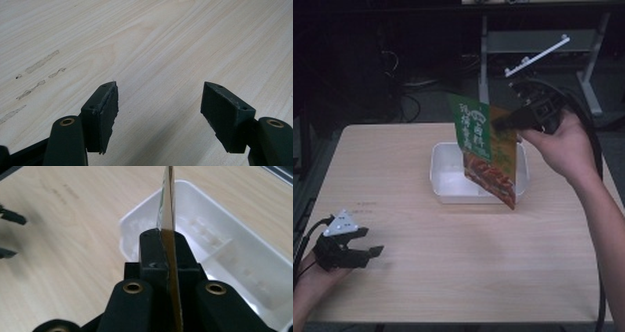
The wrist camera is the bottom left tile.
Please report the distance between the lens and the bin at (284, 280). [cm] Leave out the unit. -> 33.1
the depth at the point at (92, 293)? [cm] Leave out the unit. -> 40.5
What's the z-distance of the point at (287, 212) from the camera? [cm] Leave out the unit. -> 43.9
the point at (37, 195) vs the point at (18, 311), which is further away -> point at (37, 195)
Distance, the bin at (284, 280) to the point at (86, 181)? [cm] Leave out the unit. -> 39.5
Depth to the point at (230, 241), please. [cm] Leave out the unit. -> 37.2
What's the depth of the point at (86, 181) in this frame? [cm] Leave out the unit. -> 49.8
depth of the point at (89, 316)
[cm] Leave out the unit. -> 39.0
